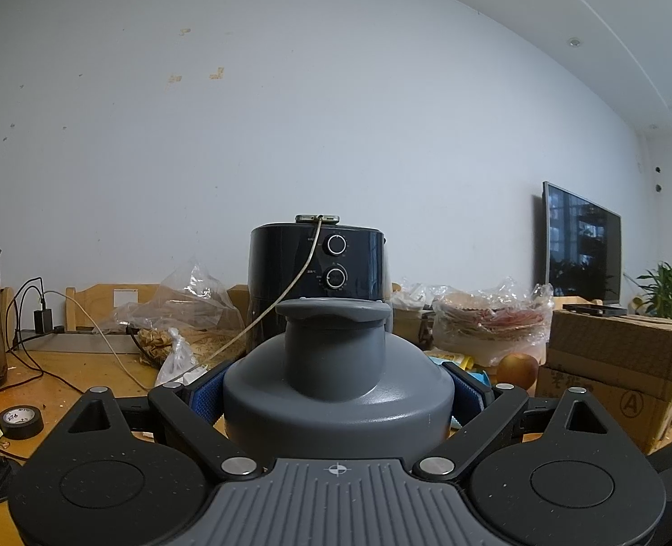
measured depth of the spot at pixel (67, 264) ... 31 in.
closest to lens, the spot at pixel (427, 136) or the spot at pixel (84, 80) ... The spot at pixel (84, 80).
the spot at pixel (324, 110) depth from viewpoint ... 41 in.
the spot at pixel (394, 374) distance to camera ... 4 in.
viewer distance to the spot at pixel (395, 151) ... 45 in.
